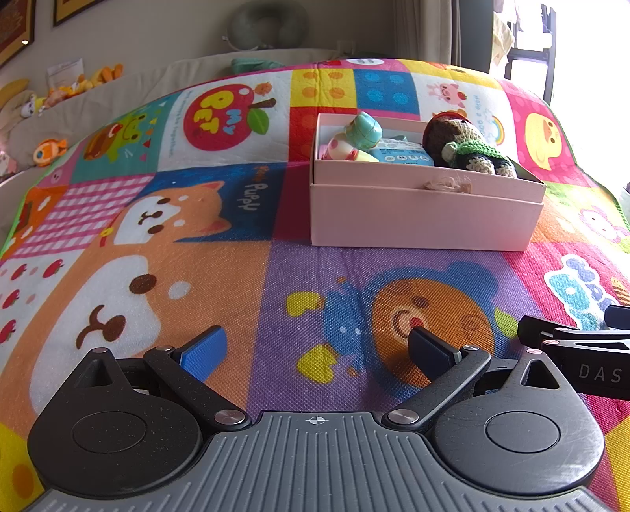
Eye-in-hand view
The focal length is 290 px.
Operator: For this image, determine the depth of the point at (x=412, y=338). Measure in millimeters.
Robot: 134 millimeters
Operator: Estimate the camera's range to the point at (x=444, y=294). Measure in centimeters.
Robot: 18.4 centimeters
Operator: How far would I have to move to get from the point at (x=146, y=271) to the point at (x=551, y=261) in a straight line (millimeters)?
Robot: 352 millimeters
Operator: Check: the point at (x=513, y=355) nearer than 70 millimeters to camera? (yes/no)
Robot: no
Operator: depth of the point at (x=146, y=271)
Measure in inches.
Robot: 7.8 inches
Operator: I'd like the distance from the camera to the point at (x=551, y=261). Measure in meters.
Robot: 0.212 meters
